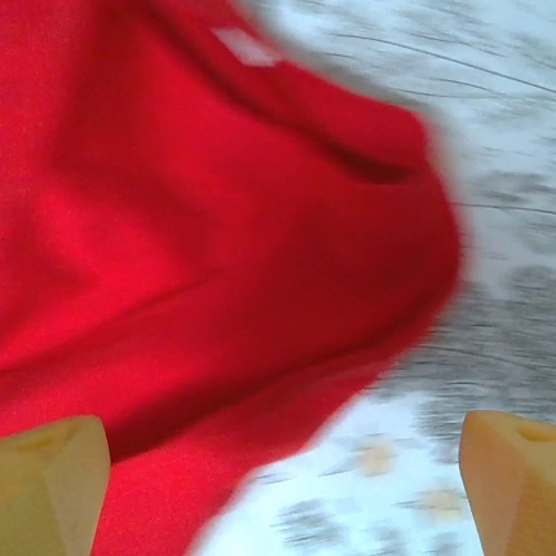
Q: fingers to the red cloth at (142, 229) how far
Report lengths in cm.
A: Approximately 12.1 centimeters.
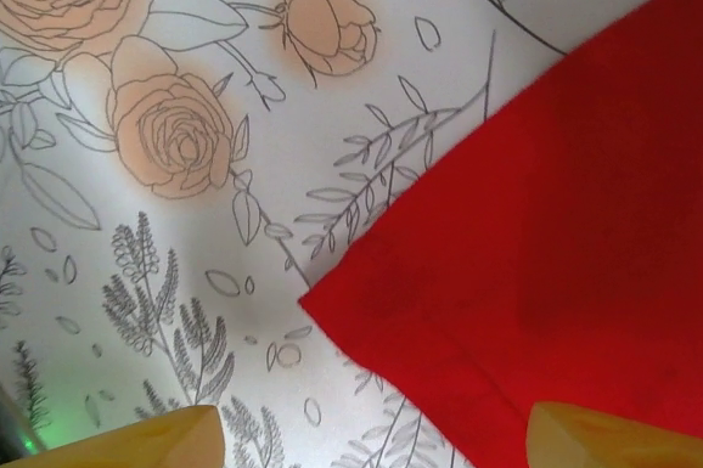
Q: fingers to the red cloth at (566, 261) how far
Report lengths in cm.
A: Approximately 5.5 centimeters.
